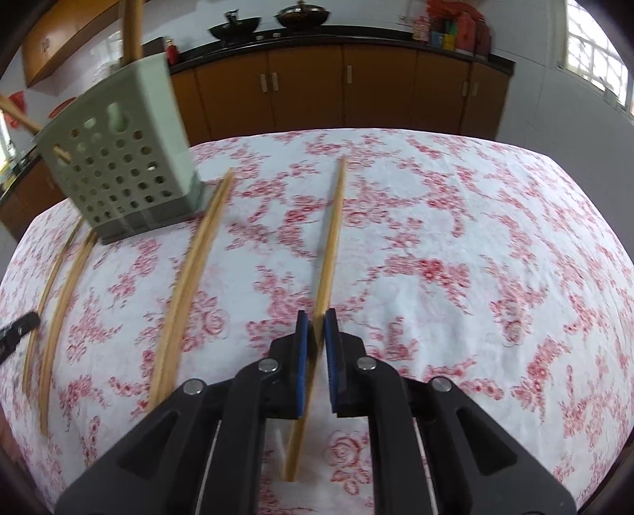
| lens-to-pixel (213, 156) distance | 26.2 centimetres |
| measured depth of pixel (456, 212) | 18.4 centimetres |
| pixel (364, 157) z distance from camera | 24.1 centimetres |
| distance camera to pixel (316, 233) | 17.3 centimetres |
